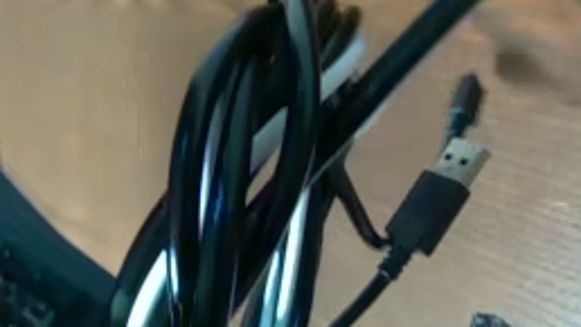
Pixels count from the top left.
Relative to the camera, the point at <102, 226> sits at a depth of 581 millimeters.
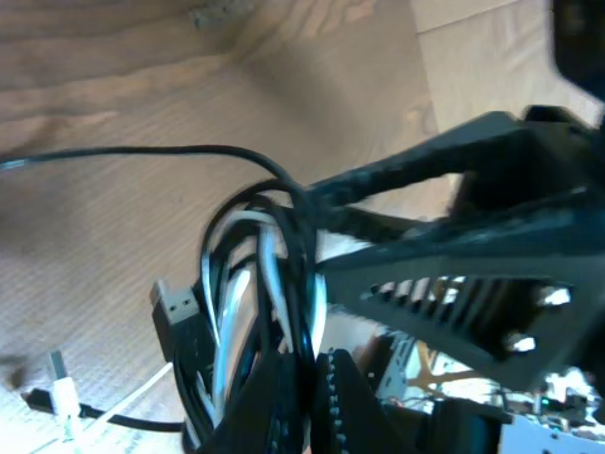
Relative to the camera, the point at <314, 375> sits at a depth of 87 millimeters.
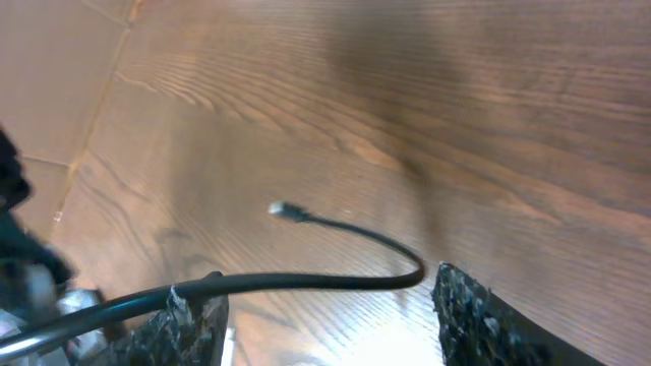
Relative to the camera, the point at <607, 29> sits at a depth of 227 millimeters.
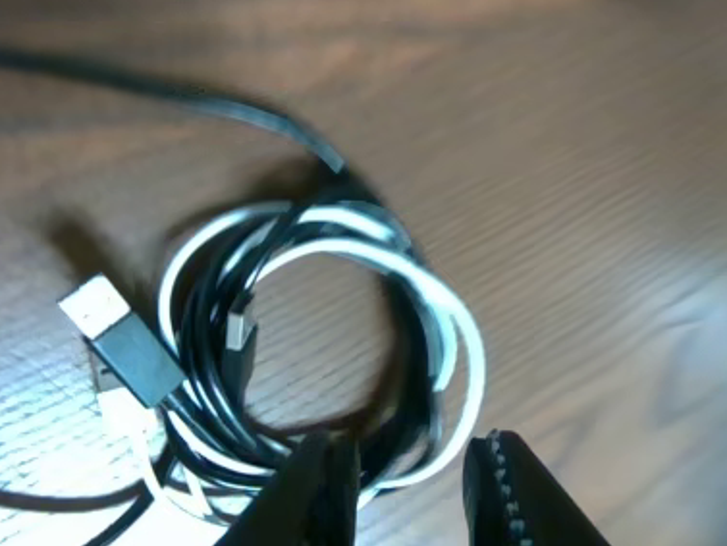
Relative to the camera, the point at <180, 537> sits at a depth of 208 millimeters.
